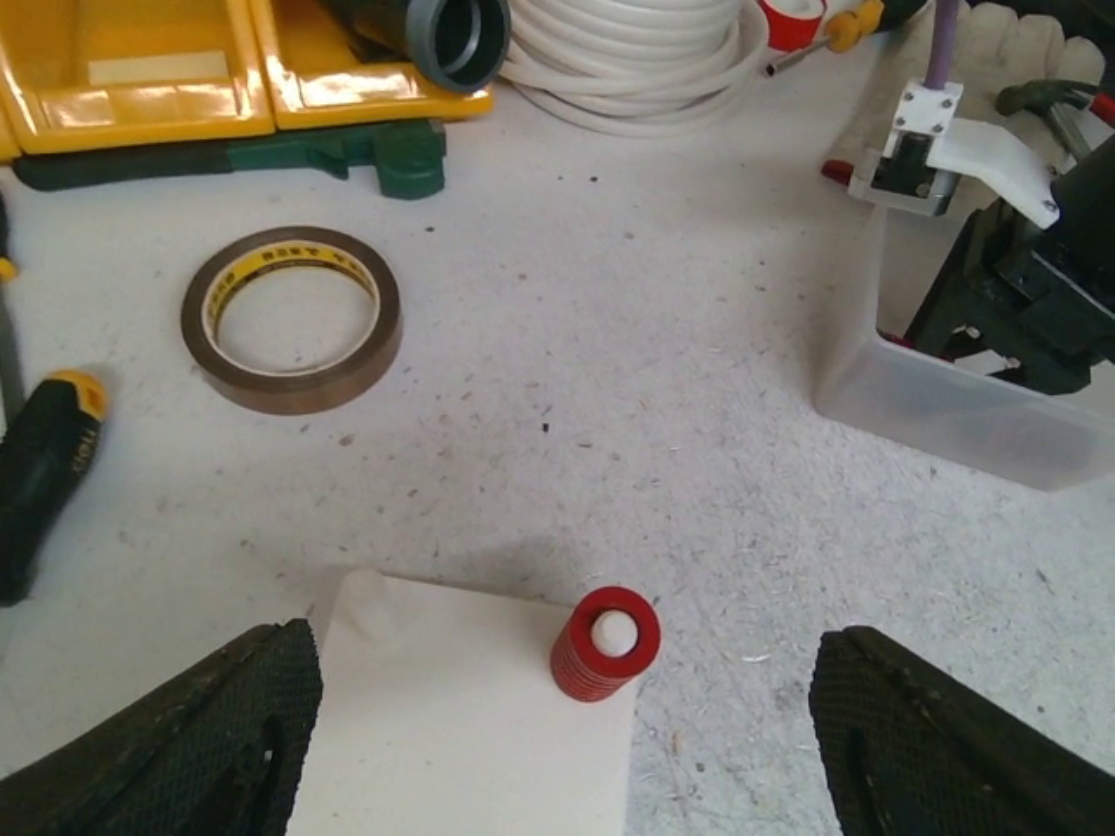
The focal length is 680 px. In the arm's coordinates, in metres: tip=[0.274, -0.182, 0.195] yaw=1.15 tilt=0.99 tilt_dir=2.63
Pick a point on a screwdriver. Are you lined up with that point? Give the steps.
Screwdriver: at (53, 439)
Spot straight below the gripper: (513, 768)
Error right in the picture ≈ -0.189 m
Error up in the picture ≈ 0.112 m
Picture right, in the arm's axes = (cos(yaw), sin(yaw)) = (cos(1.15), sin(1.15)) = (0.408, 0.913)
Picture up, in the arm's axes = (-sin(yaw), cos(yaw)) = (-0.913, 0.408)
Move = error right × picture right + error up × picture up = -0.189 × (0.408, 0.913) + 0.112 × (-0.913, 0.408) = (-0.179, -0.127) m
Target = tip + move = (0.274, -0.182) + (-0.179, -0.127) = (0.095, -0.309) m
Length of the move = √((-0.179)² + (-0.127)²) = 0.219 m
Lined up (within 0.02 m)? 0.219 ≥ 0.02, so no
